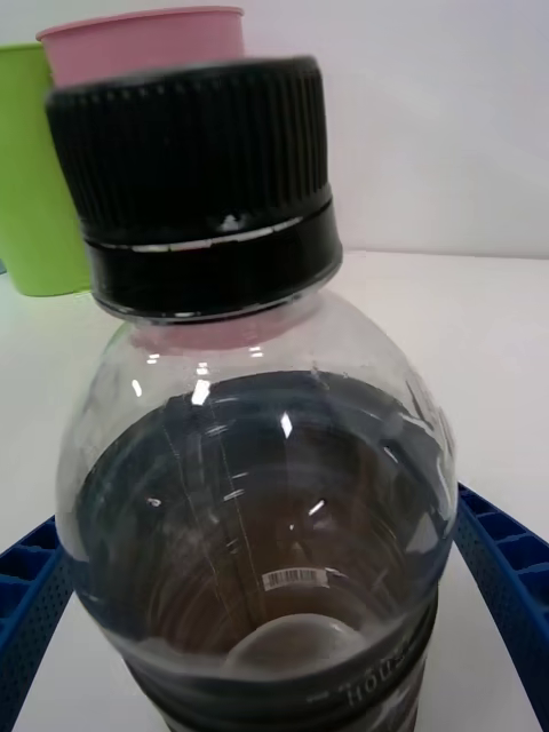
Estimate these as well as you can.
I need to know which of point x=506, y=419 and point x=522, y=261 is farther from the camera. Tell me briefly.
Probably point x=522, y=261.

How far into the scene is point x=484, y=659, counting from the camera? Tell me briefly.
Somewhere near 158 mm.

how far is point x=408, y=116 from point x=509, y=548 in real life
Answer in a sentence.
My estimate is 416 mm.

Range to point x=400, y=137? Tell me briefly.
Depth: 421 mm.

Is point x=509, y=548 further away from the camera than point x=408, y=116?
No.

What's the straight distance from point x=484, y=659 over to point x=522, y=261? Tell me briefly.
Estimated: 382 mm.

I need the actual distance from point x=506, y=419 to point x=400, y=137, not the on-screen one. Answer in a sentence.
They're about 298 mm apart.

